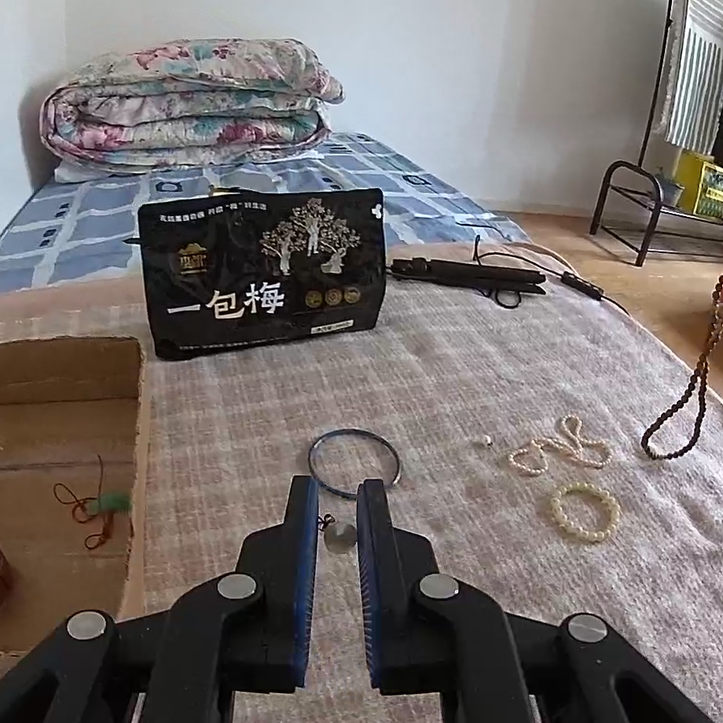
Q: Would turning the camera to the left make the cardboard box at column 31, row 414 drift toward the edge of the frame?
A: no
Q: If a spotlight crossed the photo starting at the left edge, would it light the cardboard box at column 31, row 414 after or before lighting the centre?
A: before
